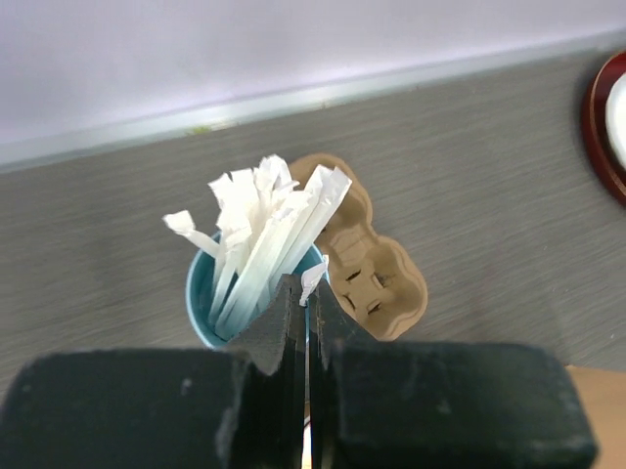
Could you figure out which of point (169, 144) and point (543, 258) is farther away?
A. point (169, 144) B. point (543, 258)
B. point (543, 258)
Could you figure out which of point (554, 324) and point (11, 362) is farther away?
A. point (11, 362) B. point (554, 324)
B. point (554, 324)
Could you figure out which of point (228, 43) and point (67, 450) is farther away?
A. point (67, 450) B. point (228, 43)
B. point (228, 43)
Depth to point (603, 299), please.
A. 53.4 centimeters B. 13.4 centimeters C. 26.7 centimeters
A. 53.4 centimeters
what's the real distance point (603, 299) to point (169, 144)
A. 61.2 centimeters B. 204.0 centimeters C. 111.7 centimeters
A. 61.2 centimeters
